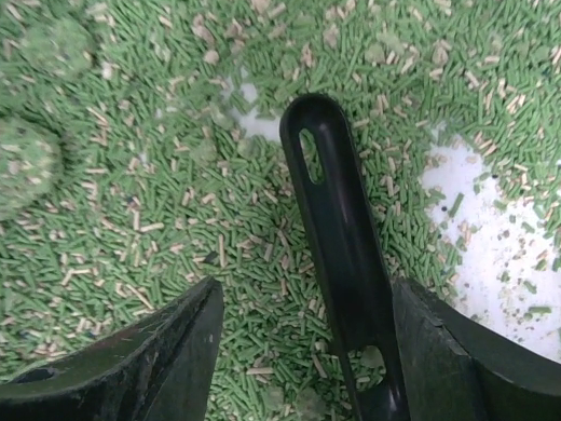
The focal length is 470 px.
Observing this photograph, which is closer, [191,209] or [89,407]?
[89,407]

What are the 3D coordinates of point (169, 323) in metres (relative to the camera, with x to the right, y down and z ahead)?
(-0.024, 0.025, 0.105)

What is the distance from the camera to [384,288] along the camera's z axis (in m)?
0.155

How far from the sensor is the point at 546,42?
0.159m

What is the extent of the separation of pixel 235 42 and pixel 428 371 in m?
0.128

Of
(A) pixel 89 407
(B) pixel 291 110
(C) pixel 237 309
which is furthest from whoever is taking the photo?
(C) pixel 237 309

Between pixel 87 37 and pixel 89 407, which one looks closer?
pixel 89 407

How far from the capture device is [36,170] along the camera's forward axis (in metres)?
0.159

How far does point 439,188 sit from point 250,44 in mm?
86

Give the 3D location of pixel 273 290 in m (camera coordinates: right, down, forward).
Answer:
(-0.002, 0.029, 0.171)

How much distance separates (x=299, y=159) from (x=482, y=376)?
96mm

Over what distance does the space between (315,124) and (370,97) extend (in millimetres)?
28

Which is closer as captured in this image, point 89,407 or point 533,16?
point 89,407

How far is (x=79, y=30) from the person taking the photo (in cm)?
16.2

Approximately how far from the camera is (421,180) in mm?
169

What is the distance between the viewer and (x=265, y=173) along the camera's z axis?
0.172 metres

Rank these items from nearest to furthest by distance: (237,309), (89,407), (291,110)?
(89,407) < (291,110) < (237,309)

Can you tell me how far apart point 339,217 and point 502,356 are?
0.079 meters

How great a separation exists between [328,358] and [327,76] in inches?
4.01

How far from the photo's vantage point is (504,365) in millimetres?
76

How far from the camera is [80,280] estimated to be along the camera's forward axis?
0.579 ft

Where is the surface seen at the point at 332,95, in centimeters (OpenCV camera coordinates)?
(1.9, -4.1, 16.6)

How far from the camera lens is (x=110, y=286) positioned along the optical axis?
0.578 ft
